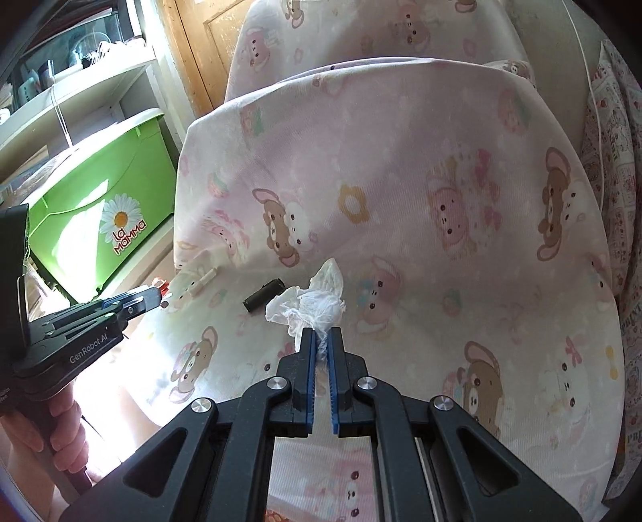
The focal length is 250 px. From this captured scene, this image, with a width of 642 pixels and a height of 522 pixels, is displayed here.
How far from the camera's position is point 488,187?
0.140m

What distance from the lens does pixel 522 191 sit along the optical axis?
0.129 m

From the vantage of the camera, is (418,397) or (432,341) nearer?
(418,397)

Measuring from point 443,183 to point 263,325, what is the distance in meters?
0.208

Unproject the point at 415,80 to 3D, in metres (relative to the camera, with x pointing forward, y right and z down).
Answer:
(0.112, 0.059, -0.119)

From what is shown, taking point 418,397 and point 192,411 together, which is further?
point 418,397

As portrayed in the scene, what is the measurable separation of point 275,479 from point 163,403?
147mm

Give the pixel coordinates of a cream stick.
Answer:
(204,279)

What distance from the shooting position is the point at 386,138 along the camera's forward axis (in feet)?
0.478

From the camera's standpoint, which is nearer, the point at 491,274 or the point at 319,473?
the point at 319,473

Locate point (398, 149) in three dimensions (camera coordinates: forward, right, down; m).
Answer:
(0.148, 0.053, -0.083)

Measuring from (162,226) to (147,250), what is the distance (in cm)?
9.8

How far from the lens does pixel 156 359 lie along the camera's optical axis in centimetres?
24.0

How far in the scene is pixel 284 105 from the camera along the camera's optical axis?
0.507 feet

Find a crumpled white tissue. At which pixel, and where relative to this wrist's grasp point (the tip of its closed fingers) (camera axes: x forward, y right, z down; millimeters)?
(311, 302), offset (7, -6, -19)

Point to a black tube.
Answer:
[262, 297]

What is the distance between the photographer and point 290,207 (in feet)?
0.742

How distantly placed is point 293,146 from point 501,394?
0.825ft

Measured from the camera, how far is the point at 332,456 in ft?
0.450

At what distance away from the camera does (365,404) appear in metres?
0.074
